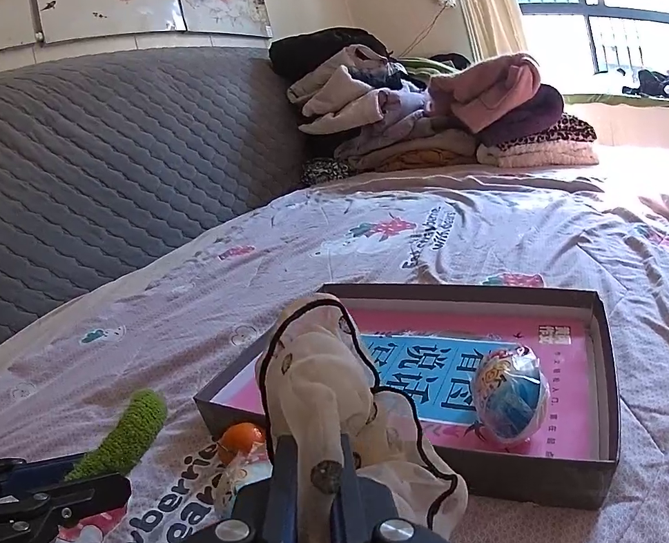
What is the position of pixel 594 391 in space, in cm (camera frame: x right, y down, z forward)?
(19.5, 8.1, 26.3)

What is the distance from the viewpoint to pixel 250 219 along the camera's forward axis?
981mm

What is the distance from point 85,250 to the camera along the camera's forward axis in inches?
31.33

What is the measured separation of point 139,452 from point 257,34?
78.76 inches

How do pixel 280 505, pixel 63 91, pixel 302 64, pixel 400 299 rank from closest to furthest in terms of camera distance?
pixel 280 505
pixel 400 299
pixel 63 91
pixel 302 64

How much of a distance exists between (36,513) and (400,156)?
1378 mm

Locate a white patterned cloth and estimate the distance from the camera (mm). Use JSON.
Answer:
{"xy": [320, 401], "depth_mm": 121}

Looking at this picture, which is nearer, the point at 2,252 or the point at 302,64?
the point at 2,252

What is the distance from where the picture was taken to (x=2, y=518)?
102mm

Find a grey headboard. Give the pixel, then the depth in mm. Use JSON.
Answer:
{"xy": [10, 188], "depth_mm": 659}

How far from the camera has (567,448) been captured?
22.1cm

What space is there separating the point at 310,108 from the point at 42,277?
3.422 feet

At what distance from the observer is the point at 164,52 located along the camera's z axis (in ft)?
3.65

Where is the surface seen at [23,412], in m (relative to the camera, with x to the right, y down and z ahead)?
(-0.361, 0.149, 0.373)

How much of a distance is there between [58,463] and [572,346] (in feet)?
1.27

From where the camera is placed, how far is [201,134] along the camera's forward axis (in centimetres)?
114.1

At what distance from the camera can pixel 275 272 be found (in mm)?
640

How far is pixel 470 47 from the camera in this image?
241.2 cm

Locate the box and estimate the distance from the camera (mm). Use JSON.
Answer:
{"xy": [527, 481], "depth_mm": 196}

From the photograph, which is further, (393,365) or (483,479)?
(393,365)
